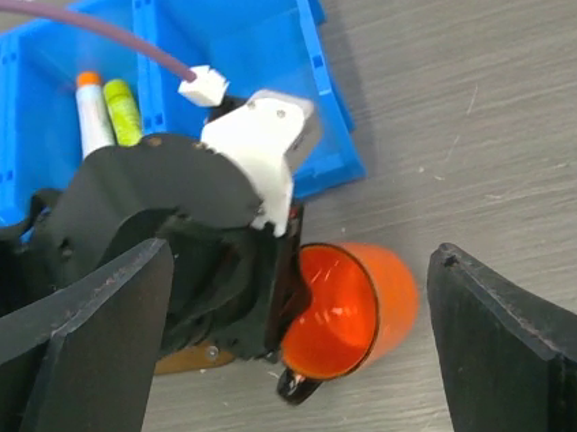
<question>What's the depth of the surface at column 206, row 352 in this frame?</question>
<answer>49.9 cm.</answer>
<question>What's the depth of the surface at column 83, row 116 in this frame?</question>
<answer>63.7 cm.</answer>
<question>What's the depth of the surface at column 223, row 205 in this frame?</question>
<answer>23.1 cm.</answer>
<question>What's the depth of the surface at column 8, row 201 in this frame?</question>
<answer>52.6 cm.</answer>
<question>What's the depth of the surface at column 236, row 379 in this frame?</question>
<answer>51.4 cm.</answer>
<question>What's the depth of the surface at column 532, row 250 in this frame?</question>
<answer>46.5 cm.</answer>
